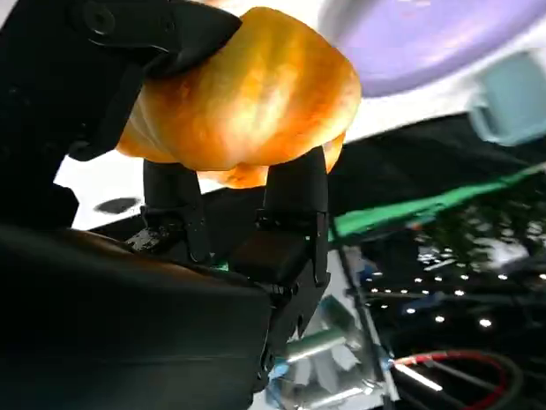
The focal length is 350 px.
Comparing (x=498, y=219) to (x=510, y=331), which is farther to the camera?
(x=510, y=331)

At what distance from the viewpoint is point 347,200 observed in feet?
2.820

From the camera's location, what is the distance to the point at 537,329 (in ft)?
13.316

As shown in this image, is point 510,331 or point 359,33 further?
point 510,331

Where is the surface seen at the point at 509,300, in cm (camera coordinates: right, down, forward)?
(293.0, 118.4, 421.2)

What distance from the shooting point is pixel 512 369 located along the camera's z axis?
3782mm

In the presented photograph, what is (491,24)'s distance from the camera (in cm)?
29.5

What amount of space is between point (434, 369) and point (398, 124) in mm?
4541

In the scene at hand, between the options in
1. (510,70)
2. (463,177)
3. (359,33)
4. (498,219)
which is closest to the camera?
(359,33)

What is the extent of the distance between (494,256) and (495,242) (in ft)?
0.500

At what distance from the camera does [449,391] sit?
3.713m

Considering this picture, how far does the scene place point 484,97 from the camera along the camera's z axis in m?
0.440

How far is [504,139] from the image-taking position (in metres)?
0.421

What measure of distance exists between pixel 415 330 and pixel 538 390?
1.331 m

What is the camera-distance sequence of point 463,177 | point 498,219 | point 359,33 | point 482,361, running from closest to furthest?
1. point 359,33
2. point 463,177
3. point 498,219
4. point 482,361

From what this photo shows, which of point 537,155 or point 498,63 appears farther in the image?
point 537,155

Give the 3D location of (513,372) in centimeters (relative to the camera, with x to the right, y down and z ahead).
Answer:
(263.7, 184.0, 371.7)

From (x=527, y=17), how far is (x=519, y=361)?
507.7 centimetres

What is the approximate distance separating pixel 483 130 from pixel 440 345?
4749 mm

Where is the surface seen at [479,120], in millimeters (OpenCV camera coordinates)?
(260, -107, 430)

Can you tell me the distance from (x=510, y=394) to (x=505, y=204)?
1933mm

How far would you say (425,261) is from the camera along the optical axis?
11.981ft

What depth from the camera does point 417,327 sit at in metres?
4.434
